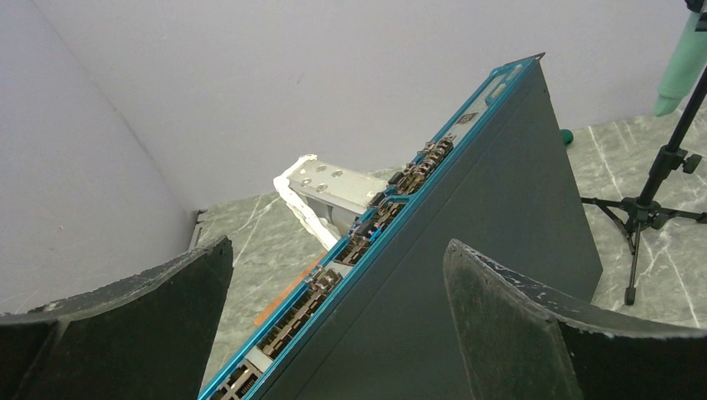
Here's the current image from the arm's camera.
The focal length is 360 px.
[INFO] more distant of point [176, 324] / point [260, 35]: point [260, 35]
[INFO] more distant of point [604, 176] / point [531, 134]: point [604, 176]
